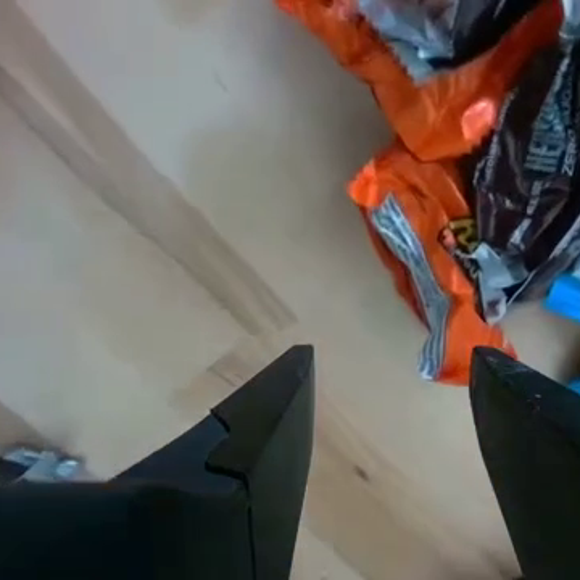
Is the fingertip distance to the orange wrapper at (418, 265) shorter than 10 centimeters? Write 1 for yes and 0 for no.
1
